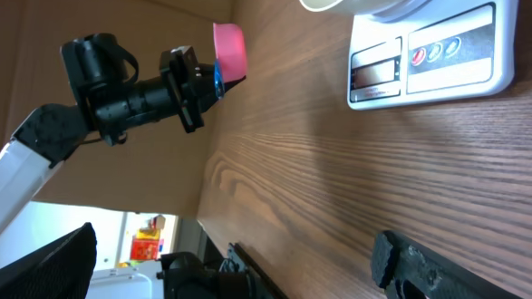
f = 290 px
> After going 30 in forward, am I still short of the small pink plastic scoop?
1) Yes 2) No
2
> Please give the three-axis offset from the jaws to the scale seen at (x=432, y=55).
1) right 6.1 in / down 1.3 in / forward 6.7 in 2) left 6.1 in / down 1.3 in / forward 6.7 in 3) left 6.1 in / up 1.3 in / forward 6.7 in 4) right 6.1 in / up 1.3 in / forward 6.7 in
4
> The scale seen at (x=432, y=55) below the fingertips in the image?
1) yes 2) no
2
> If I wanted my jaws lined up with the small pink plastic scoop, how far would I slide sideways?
left 0.5 in
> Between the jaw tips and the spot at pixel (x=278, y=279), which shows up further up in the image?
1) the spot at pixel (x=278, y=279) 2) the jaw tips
2
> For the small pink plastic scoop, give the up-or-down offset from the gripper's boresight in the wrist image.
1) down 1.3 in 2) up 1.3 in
2
